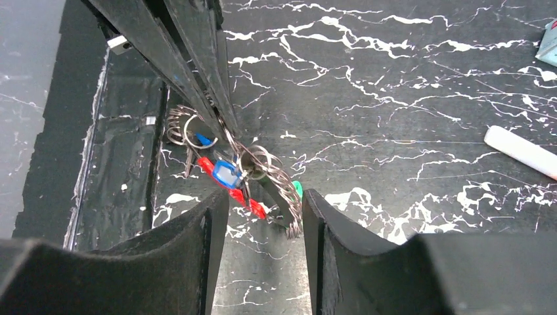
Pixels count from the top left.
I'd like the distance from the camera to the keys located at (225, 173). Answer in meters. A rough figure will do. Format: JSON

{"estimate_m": 0.19}

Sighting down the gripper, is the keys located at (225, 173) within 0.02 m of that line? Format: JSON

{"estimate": false}

